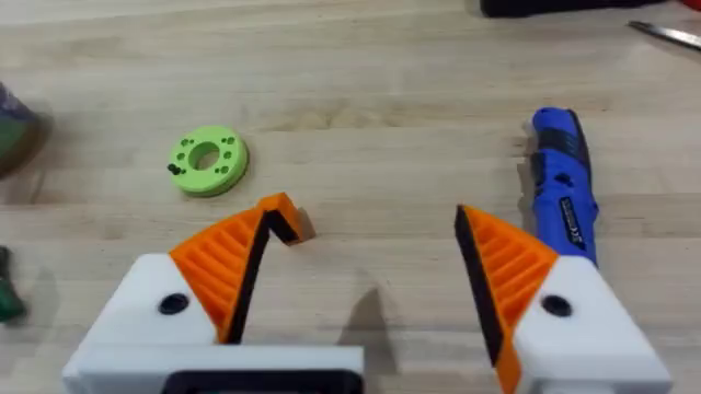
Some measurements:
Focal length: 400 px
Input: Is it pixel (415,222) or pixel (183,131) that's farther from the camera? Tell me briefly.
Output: Pixel (183,131) is further.
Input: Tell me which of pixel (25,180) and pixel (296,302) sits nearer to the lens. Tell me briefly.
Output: That would be pixel (296,302).
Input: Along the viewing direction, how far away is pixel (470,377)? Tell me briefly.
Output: It's about 35.0 cm away.
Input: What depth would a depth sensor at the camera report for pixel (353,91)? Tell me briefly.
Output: That's 50.1 cm.
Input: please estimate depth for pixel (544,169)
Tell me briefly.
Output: The depth is 39.0 cm.
